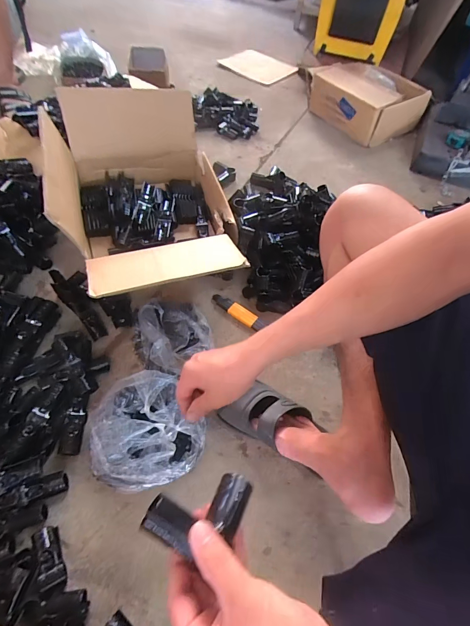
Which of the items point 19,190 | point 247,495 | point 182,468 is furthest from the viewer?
point 19,190

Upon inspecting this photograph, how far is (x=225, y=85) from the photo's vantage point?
151.0 centimetres

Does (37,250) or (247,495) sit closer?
(247,495)

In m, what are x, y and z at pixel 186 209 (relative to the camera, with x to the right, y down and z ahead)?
(-0.127, -0.270, 0.865)

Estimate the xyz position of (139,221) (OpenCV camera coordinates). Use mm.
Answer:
(-236, -226, 818)

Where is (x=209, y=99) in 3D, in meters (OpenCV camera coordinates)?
(-0.102, -0.842, 1.302)

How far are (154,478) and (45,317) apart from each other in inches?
16.19

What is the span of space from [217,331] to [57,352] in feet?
1.09

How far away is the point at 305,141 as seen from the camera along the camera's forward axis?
3.918ft

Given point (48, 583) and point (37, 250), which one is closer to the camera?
point (48, 583)

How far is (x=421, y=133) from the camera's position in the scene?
1265 mm

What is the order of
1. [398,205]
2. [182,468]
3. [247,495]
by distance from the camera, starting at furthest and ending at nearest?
[182,468] > [398,205] > [247,495]

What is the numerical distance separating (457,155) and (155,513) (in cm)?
133.8

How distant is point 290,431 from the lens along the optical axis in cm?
57.1

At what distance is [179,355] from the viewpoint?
26.96 inches

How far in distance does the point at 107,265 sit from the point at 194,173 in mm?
439

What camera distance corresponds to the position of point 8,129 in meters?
1.01

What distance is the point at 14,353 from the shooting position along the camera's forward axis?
2.190 ft

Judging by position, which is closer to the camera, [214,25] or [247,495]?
[247,495]

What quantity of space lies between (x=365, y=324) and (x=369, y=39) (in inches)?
64.68

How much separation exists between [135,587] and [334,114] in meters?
1.49

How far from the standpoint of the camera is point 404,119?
3.958 ft

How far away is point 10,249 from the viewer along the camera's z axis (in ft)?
2.68
